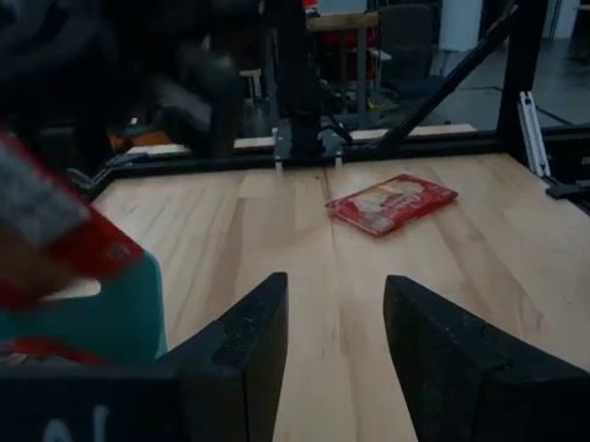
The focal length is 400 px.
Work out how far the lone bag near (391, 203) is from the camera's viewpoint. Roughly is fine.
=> about 23 in
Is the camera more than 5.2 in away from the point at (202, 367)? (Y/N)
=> N
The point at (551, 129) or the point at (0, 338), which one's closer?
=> the point at (0, 338)
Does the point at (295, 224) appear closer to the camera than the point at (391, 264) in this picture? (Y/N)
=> N
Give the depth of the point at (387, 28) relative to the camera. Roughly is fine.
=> about 128 in
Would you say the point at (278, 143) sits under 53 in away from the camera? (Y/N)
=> Y
